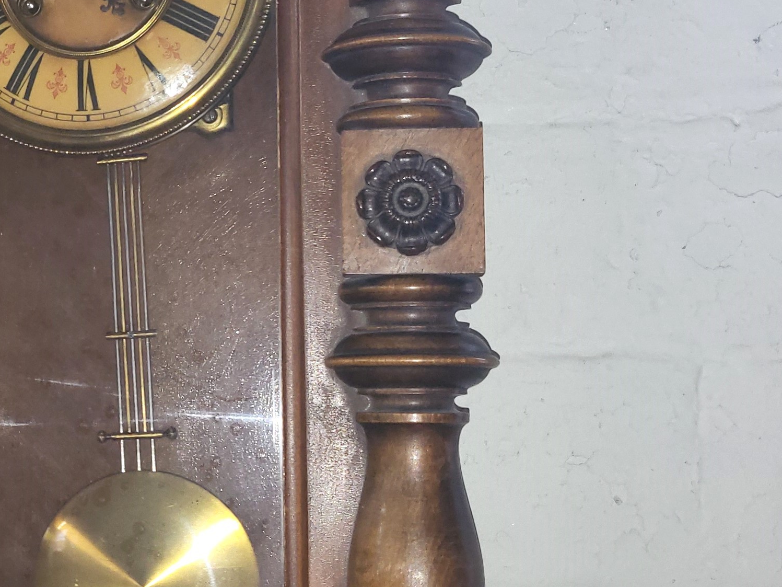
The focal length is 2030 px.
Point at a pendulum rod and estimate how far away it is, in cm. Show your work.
Position in the image: (131, 320)
Endpoints: (123, 163), (139, 470)
Apparent size = √((139 - 123)² + (470 - 163)²) = 307 px
Real size ≈ 14.3 cm
Distance = focal length × real size / apparent size = 2030 × 14.3 / 307 = 94.6 cm
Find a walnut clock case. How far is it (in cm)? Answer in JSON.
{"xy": [100, 216], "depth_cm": 95.9}
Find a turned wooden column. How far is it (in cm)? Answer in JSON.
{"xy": [406, 318], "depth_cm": 88.3}
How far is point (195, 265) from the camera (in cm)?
94.7
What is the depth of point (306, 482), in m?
0.91
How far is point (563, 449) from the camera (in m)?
1.03
